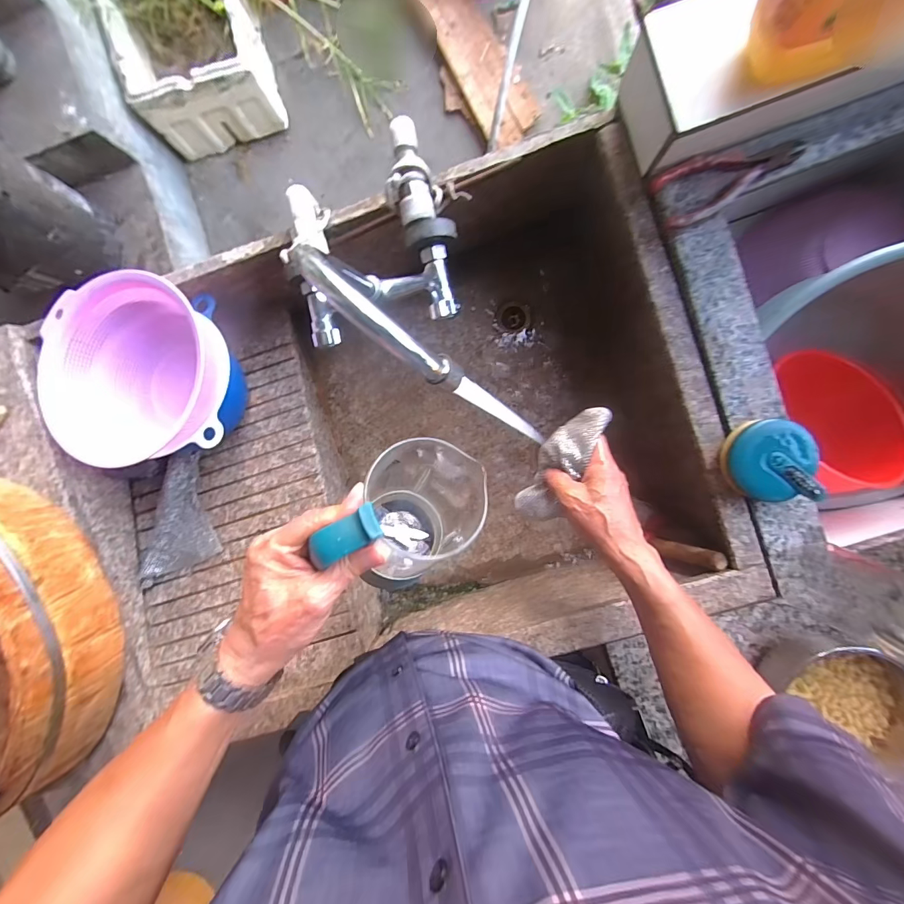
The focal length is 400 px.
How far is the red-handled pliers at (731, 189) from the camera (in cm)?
42.6
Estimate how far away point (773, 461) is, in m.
0.42
